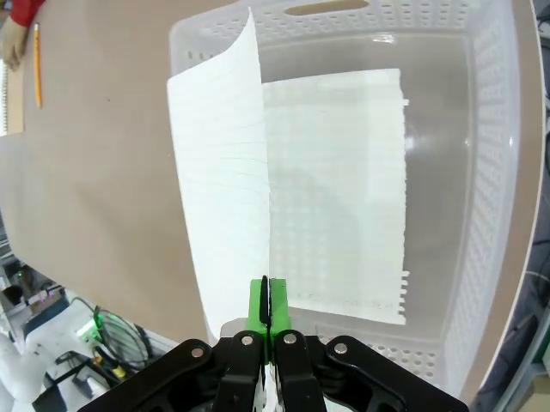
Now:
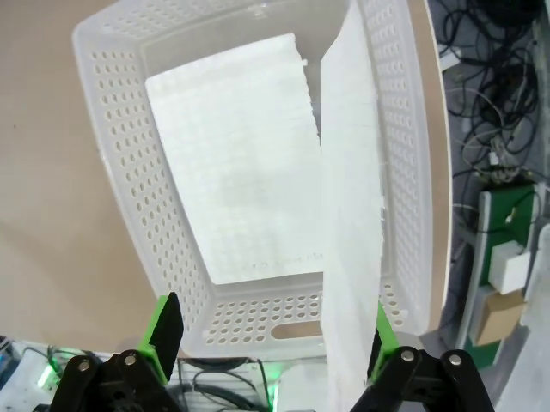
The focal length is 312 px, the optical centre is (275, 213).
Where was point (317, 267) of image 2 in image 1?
[370, 314]
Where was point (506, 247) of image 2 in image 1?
out of view
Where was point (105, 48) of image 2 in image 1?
[202, 49]
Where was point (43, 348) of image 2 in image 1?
[91, 304]
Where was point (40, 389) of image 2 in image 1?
[77, 338]
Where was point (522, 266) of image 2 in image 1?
out of view
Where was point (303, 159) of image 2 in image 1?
[383, 204]
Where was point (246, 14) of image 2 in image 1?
[355, 40]
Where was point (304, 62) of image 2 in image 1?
[406, 102]
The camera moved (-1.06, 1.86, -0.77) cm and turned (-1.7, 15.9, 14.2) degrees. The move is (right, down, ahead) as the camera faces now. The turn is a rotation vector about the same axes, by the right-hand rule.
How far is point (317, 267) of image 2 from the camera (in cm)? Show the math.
In image 1: (370, 314)
Lens distortion: too large to triangulate
Depth ≈ 29.2 cm
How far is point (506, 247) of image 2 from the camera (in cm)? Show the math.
In image 1: out of view, so can't triangulate
Depth ≈ 99.6 cm
